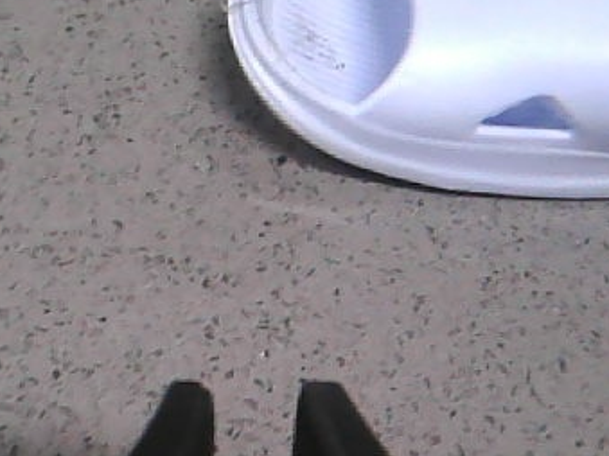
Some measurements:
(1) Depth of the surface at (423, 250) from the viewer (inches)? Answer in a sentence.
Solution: It's roughly 10.6 inches from the lens.
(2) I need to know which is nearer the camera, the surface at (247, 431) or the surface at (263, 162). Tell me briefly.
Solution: Should be the surface at (247, 431).
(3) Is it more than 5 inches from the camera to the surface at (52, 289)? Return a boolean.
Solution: true
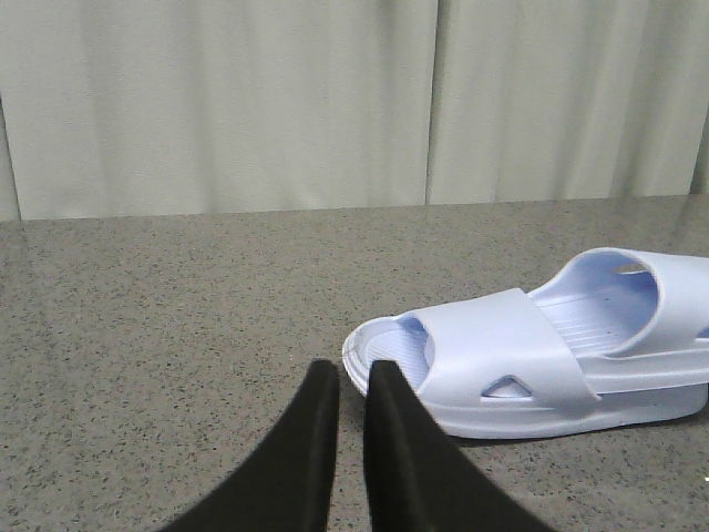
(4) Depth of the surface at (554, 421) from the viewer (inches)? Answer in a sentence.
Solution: It's roughly 12.5 inches from the lens.
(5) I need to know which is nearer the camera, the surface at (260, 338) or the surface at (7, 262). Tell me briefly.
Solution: Should be the surface at (260, 338).
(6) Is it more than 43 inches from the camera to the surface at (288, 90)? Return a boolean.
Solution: false
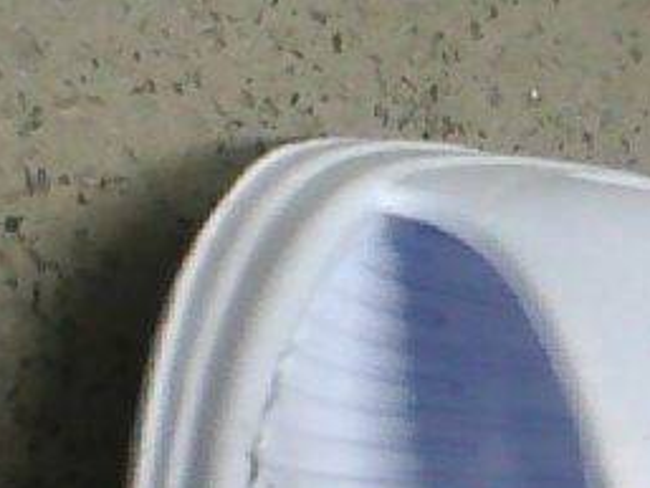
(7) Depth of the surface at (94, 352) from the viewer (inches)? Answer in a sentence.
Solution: It's roughly 5.7 inches from the lens.
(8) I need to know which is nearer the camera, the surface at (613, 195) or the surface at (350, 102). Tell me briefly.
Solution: Should be the surface at (613, 195).
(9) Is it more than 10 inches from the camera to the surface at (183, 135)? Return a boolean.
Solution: false
